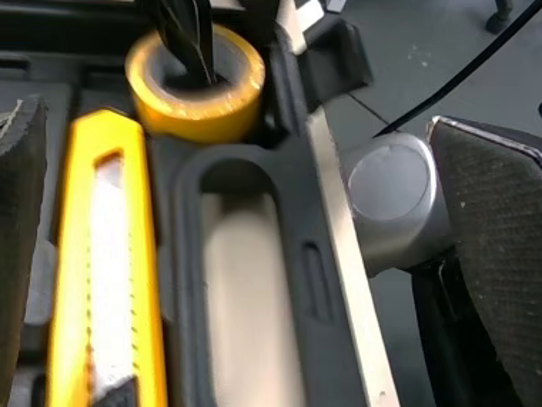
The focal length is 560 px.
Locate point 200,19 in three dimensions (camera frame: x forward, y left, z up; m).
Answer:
(0.200, 0.026, 0.068)

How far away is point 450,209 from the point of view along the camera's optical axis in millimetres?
99

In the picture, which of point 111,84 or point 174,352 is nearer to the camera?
point 174,352

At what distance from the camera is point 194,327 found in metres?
0.171

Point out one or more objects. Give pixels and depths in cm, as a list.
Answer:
- tape roll (201, 110): 20.9 cm

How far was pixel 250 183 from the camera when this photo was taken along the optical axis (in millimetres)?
214

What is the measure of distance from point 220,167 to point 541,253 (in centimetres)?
14.6

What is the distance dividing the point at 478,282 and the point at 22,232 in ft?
0.228

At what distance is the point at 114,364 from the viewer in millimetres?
157

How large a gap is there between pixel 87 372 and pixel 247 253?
0.069 m

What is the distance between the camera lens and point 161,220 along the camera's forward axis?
0.194m

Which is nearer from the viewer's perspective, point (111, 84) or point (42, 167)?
point (42, 167)

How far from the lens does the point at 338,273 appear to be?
0.609 feet

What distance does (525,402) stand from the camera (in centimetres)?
7.9

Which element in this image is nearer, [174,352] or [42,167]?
[42,167]

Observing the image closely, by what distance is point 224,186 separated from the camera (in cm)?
21.3

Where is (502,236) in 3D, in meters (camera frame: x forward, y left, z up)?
(0.083, -0.032, -0.004)

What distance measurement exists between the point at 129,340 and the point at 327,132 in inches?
4.83
